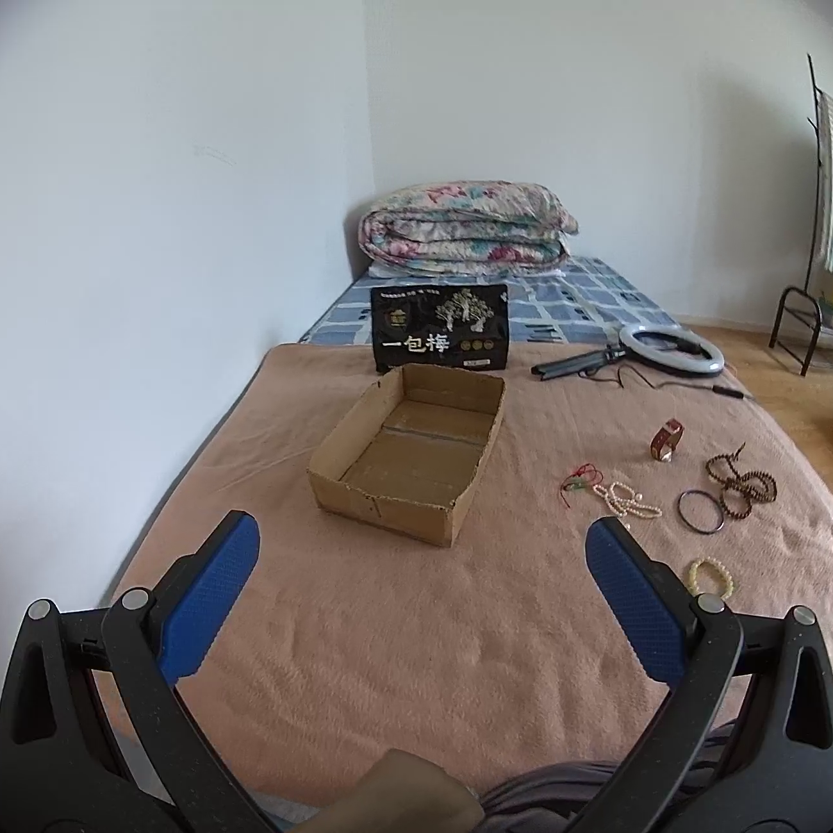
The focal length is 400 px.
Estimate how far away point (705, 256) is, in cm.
151.9
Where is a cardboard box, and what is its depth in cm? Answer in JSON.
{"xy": [401, 464], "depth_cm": 48.6}
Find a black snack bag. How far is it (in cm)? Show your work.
Location: (425, 322)
Edges: (372, 328), (508, 325)
Span in the image = sqrt((508 - 372)^2 + (328 - 325)^2) = 136 px
Actual span ≈ 23.2 cm
Depth = focal length * actual span / span in the image = 400 * 23.2 / 136 = 68.2 cm
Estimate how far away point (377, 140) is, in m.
1.46
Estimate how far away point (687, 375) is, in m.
0.64
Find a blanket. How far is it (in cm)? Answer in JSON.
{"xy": [450, 227], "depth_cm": 121.4}
